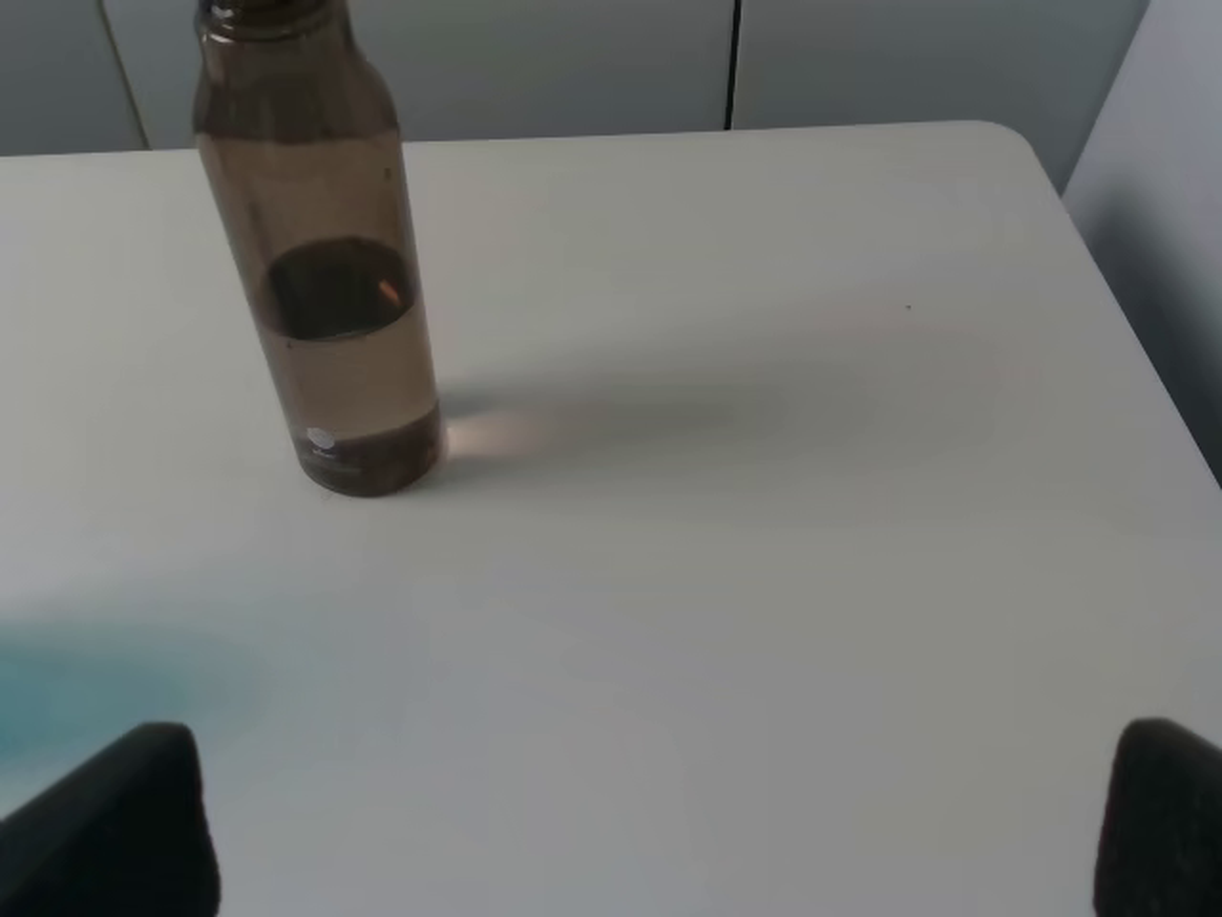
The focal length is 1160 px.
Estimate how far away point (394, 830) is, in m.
0.38
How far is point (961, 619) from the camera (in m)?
0.44
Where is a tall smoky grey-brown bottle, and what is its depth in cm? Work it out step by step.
Pixel: (294, 113)
Opposite edges: (235, 259), (409, 224)
Size in pixels = √((409 − 235)² + (259 − 224)²) = 177 px
True size ≈ 5.9 cm
Depth = focal length × true size ÷ size in pixels = 1160 × 5.9 ÷ 177 = 38.7 cm
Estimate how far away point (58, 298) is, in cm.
54.9
